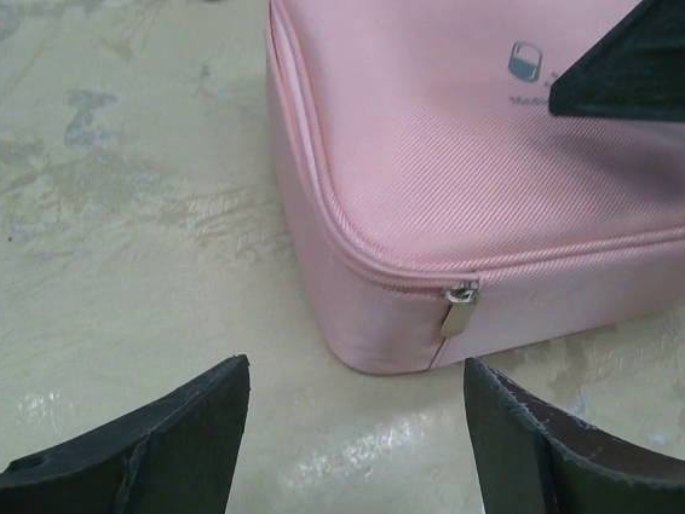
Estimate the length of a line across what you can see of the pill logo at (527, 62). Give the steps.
Physical size ~ 1.7 cm
Endpoints: (509, 59), (540, 65)
Size in pixels = sqrt((540 - 509)**2 + (65 - 59)**2) = 32 px
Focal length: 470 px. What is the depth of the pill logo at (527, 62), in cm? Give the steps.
Depth = focal length * physical size / size in pixels = 470 * 1.7 / 32 = 25.0 cm
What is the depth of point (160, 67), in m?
0.35
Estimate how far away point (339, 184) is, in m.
0.18
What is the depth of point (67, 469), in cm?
7.0
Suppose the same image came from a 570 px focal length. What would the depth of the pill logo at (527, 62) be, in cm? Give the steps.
Depth = focal length * physical size / size in pixels = 570 * 1.7 / 32 = 30.3 cm
